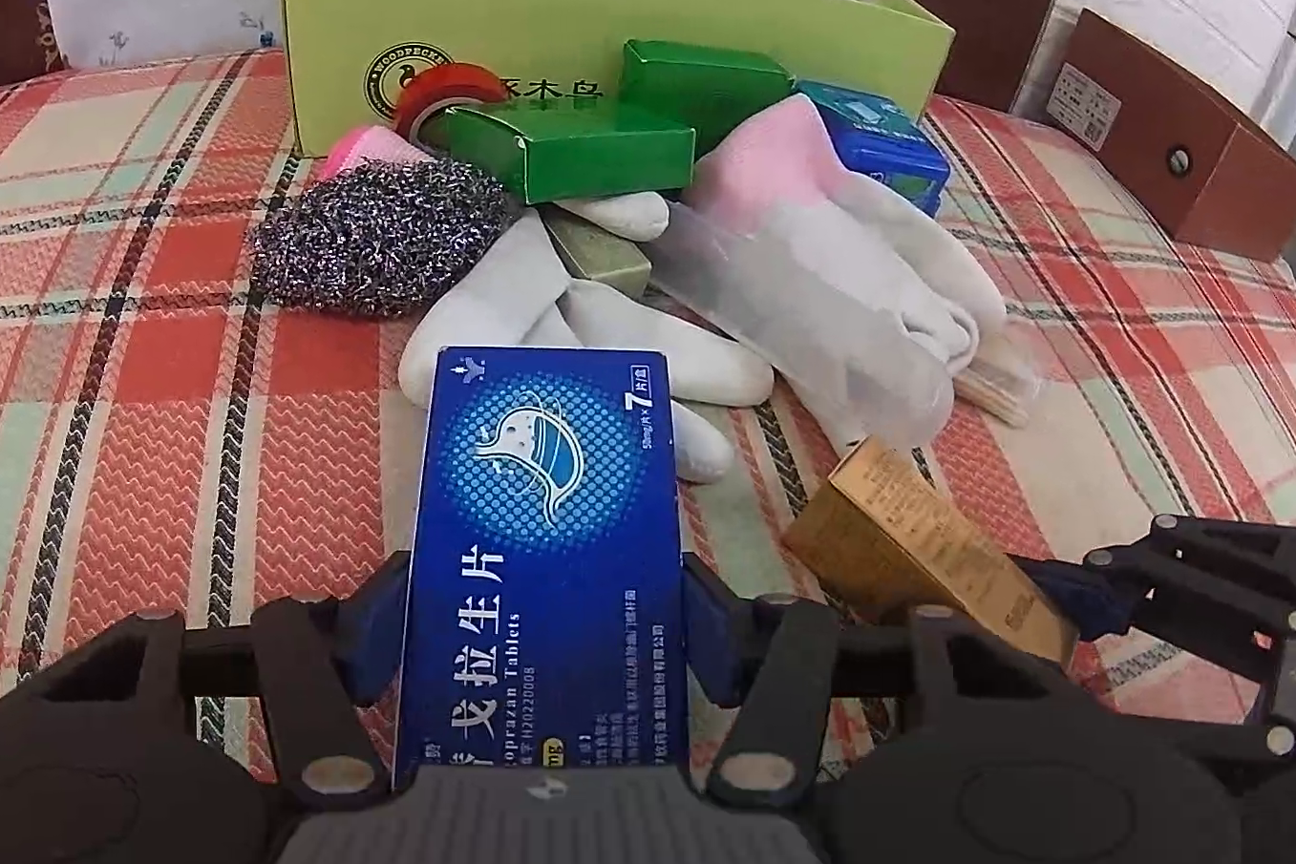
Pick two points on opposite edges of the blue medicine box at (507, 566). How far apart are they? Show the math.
Physical size ≈ 5.1 cm
Opposite edges: (411, 566), (680, 566)
Size in pixels = 680 - 411 = 269 px
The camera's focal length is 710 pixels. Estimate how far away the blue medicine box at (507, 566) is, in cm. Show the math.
Distance from the camera = focal length * physical size / size in pixels = 710 * 5.1 / 269 = 13.5 cm
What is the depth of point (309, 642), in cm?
8.9
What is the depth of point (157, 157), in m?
0.254
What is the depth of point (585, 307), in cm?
20.0
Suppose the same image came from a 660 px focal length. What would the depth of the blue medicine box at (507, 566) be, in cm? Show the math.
Distance from the camera = focal length * physical size / size in pixels = 660 * 5.1 / 269 = 12.5 cm
